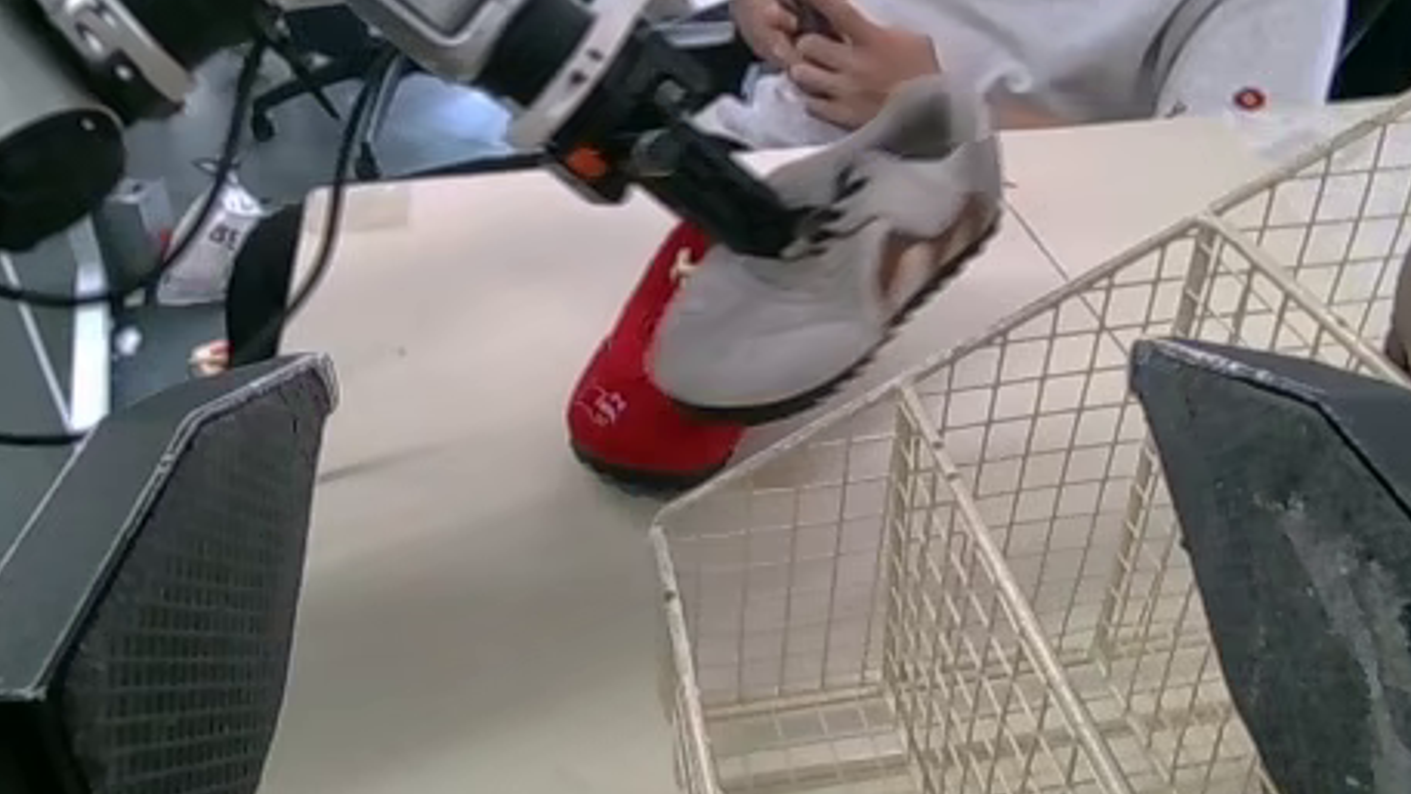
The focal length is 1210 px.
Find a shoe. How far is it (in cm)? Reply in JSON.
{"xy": [761, 338], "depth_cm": 41.4}
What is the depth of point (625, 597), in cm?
43.0
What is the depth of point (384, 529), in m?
0.46
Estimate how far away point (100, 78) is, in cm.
39.3
